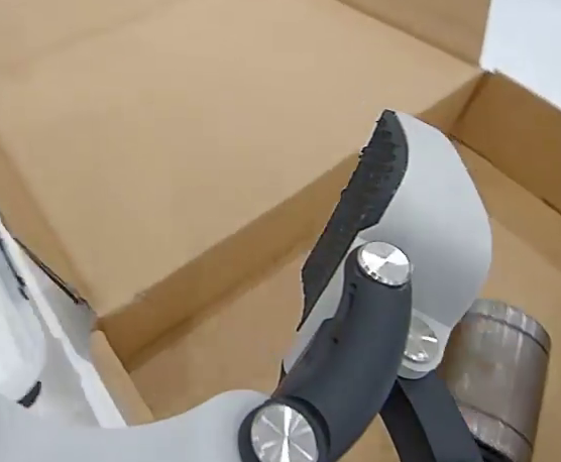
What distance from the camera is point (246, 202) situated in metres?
0.28

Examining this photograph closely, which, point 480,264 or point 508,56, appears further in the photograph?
point 508,56

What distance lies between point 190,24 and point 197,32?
0.01 metres

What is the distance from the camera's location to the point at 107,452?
0.06 meters

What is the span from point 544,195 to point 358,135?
0.510 ft

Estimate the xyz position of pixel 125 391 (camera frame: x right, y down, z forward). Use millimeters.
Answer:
(-67, 69, 214)

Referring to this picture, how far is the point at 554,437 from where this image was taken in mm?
325

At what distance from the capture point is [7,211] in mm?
208

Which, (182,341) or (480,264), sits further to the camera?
(182,341)

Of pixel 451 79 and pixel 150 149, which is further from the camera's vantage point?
pixel 451 79

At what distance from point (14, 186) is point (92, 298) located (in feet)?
0.26

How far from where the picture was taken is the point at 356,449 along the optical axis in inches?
11.59

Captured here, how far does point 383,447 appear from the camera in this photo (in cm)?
29.8

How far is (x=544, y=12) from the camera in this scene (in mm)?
1818

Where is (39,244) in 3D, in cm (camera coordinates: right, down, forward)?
(-11.3, 1.2, 21.7)

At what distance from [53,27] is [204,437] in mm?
362

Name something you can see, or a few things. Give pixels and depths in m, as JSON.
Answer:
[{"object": "cylinder", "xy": [503, 386], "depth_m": 0.289}]

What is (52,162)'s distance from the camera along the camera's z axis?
274mm
